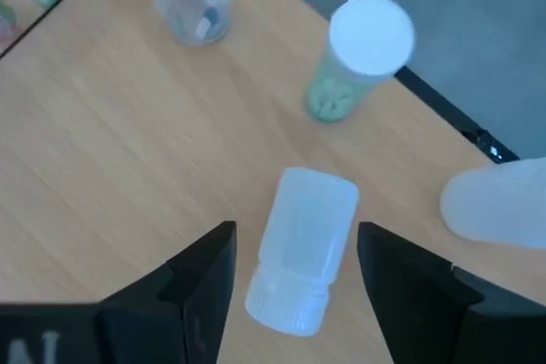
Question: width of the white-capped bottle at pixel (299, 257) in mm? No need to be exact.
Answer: 32 millimetres wide.

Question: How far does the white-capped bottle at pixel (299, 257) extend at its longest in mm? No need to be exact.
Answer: About 63 millimetres.

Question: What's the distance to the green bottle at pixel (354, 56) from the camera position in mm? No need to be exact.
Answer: The green bottle at pixel (354, 56) sits about 100 millimetres away.

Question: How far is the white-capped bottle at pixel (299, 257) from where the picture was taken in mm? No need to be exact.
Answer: I'd say 125 millimetres.

